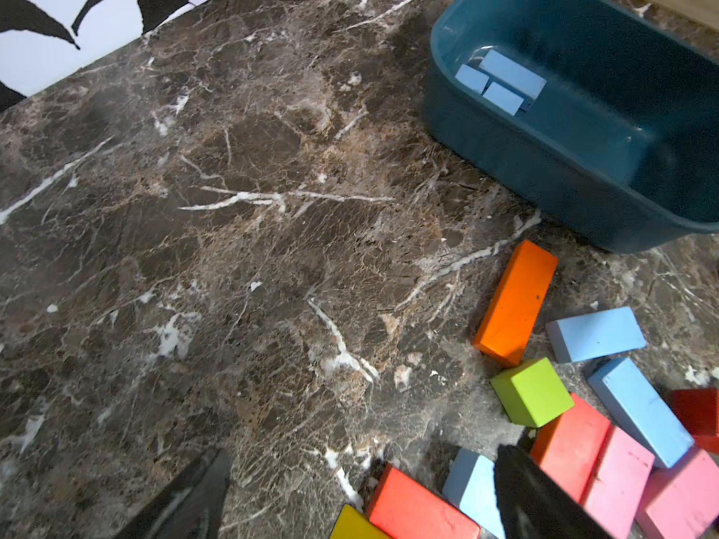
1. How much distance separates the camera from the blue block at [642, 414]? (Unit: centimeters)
21.2 cm.
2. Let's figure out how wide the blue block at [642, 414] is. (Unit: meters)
0.032 m.
